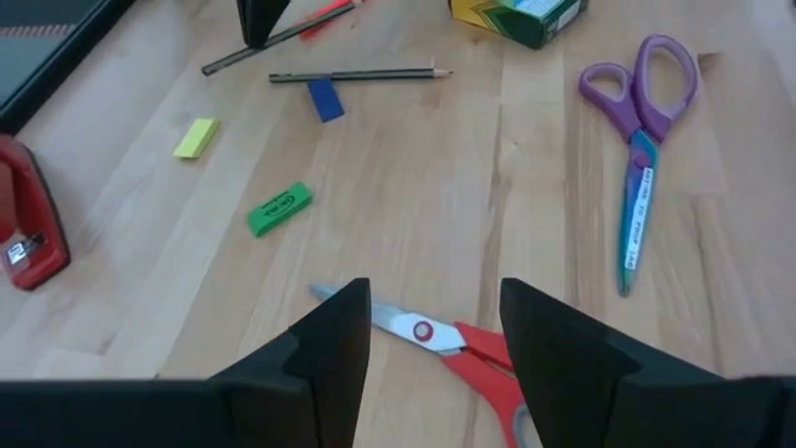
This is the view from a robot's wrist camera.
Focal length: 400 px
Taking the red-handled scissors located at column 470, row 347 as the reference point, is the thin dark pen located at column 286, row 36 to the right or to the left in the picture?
left
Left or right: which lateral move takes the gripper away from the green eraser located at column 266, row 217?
right
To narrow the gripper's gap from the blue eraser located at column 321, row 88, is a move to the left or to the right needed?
left
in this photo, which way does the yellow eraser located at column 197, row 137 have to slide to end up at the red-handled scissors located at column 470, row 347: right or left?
right
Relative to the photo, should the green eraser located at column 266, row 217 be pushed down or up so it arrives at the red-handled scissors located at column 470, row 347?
down
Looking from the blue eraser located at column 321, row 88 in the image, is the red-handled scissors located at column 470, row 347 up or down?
down
